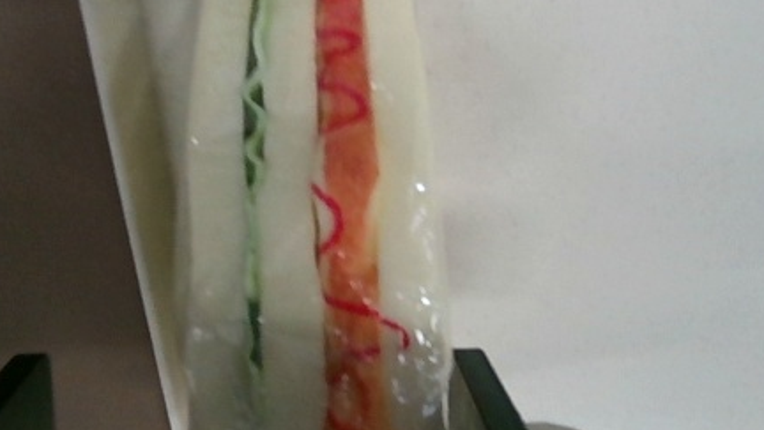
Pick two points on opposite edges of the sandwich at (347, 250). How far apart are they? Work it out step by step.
Physical span ~ 5.0 cm
Edge pixels: (188, 253), (443, 249)
Apparent span = sqrt((443 - 188)**2 + (253 - 249)**2) = 255 px
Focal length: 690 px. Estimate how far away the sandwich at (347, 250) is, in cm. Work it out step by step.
Depth = focal length * physical span / apparent span = 690 * 5.0 / 255 = 13.5 cm
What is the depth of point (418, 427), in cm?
13.1
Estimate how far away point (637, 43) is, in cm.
17.7
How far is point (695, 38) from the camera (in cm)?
17.7
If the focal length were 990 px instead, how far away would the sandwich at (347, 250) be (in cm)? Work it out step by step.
Depth = focal length * physical span / apparent span = 990 * 5.0 / 255 = 19.4 cm
